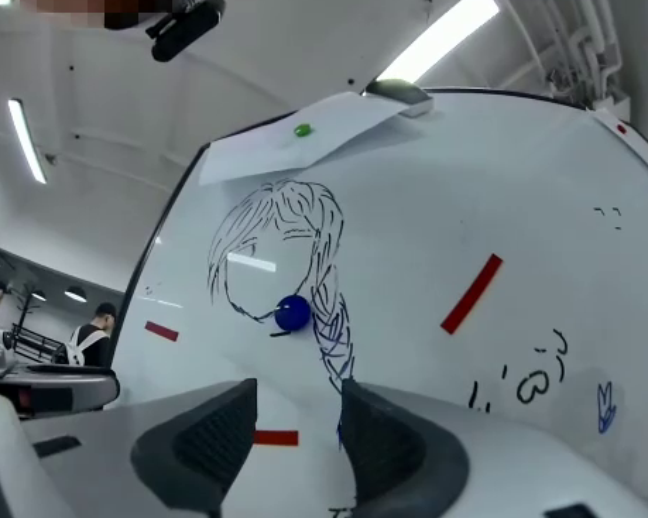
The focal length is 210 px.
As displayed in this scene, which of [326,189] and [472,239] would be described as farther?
[326,189]

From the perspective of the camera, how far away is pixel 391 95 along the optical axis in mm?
296

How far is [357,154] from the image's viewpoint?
10.34 inches

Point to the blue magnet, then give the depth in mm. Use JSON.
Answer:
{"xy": [291, 312], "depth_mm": 156}

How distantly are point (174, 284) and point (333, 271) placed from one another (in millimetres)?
188

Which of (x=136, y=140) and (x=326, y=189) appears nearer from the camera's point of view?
(x=326, y=189)

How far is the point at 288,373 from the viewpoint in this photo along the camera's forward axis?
0.460 feet

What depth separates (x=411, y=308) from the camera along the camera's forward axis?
0.487 ft

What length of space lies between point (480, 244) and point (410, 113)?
0.24 metres

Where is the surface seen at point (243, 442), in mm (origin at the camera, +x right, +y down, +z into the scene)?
(-33, 79, 69)

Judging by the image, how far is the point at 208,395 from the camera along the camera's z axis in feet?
0.21

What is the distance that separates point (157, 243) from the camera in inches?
10.69

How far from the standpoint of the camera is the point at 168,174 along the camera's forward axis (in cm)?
246.1

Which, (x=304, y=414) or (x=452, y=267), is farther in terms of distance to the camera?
(x=452, y=267)

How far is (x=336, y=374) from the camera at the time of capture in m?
0.13

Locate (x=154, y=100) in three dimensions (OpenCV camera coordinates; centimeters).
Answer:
(-179.7, -180.1, 164.8)

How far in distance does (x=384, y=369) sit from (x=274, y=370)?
0.08 metres

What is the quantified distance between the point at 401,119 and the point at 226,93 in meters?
2.41
